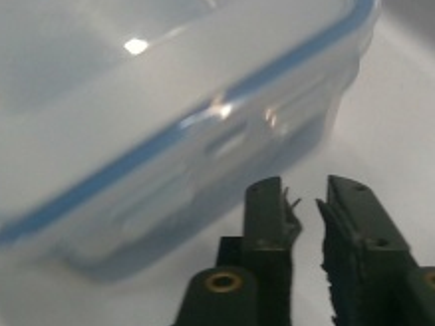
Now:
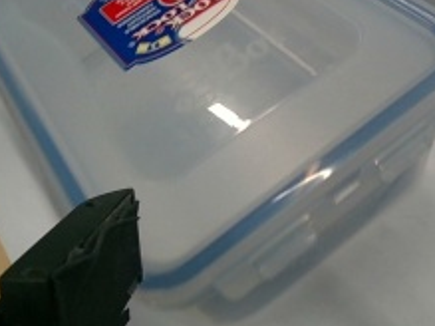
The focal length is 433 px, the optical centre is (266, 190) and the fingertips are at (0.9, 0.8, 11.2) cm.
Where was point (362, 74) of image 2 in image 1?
[265, 15]
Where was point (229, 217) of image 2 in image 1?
[92, 163]
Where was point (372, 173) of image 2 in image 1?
[261, 127]
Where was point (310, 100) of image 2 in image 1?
[204, 36]
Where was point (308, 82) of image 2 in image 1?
[205, 15]
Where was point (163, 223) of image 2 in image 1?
[19, 166]
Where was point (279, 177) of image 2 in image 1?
[153, 122]
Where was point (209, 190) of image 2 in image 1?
[71, 130]
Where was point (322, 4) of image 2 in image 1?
out of view
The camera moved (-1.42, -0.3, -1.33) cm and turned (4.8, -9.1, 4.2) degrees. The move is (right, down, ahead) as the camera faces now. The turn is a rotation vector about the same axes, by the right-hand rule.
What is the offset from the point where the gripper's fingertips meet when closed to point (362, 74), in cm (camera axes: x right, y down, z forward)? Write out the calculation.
Same point in image 1: (265, 15)
Lens distortion: small
Corrected for the turn = (265, 15) rotated by (-4.8, 9.1, -4.2) degrees = (322, 52)
Shift in x = 322 − 362 = -40 px
Pixels from centre = 322 − 266 = 56 px
Depth = (focal length × move right − pixels from centre × move ahead) ÷ shift = (433 × (-1.42) − 56 × (-1.33)) ÷ (-40) = (-614.86 − (-74.48)) ÷ (-40) = -540.38 ÷ (-40) = 13.5 cm
Right of the camera = (x − centre x) × depth ÷ focal length = (362 − 266) × 13.5 ÷ 433 = 3.0 cm
Down from the camera = (y − centre y) × depth ÷ focal length = (74 − 190) × 13.5 ÷ 433 = -3.6 cm
Offset = (right, down, depth) − fingertips = (3.0, -3.6, 13.5) − (0.9, 0.8, 11.2) = (2.1, -4.4, 2.3) cm
Between the fingers? no
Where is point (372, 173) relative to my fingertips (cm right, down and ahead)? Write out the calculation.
Same point in image 1: (261, 127)
Lens distortion: small
Corrected for the turn = (261, 127) rotated by (-4.8, 9.1, -4.2) degrees = (327, 161)
Shift in x = 327 − 372 = -45 px
Pixels from centre = 327 − 266 = 61 px
Depth = (focal length × move right − pixels from centre × move ahead) ÷ shift = (433 × (-1.42) − 61 × (-1.33)) ÷ (-45) = (-614.86 − (-81.13)) ÷ (-45) = -533.73 ÷ (-45) = 11.9 cm
Right of the camera = (x − centre x) × depth ÷ focal length = (372 − 266) × 11.9 ÷ 433 = 2.9 cm
Down from the camera = (y − centre y) × depth ÷ focal length = (173 − 190) × 11.9 ÷ 433 = -0.5 cm
Offset = (right, down, depth) − fingertips = (2.9, -0.5, 11.9) − (0.9, 0.8, 11.2) = (2.0, -1.3, 0.7) cm
Between the fingers? maybe
